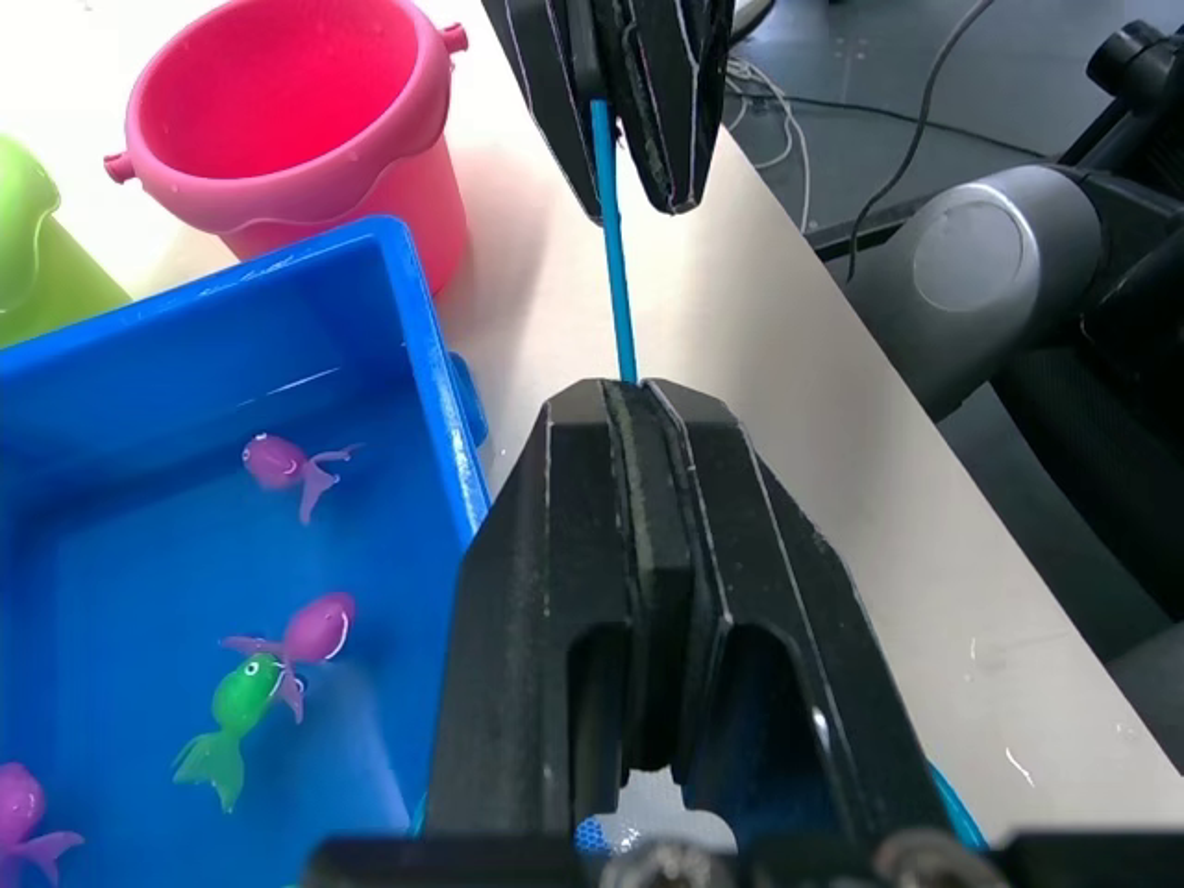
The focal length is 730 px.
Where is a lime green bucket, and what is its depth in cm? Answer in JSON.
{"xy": [56, 287], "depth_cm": 27.4}
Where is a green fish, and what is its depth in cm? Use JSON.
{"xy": [211, 759], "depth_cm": 21.4}
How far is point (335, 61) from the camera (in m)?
0.310
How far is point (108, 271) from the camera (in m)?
0.342
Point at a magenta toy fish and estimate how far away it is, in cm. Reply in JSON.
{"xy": [319, 628], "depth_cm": 22.5}
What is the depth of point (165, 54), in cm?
28.2
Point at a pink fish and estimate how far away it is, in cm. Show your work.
Position in the image: (278, 463)
Opposite edges: (260, 432), (332, 484)
Apparent size = √((332 − 260)² + (484 − 432)²) = 89 px
True size ≈ 3.2 cm
Depth = focal length × true size / apparent size = 730 × 3.2 / 89 = 26.2 cm
